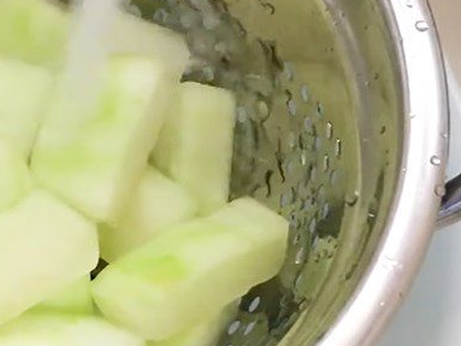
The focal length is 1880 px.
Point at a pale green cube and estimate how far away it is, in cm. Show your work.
Pixel: (191, 268)
Endpoints: (102, 311), (285, 224)
Span in the image = sqrt((285 - 102)**2 + (311 - 224)**2) = 203 px
Real span ~ 5.5 cm
Distance = focal length * real span / span in the image = 1880 * 5.5 / 203 = 50.9 cm
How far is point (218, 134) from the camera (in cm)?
55.5
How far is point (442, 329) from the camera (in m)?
0.531
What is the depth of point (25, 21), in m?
0.563
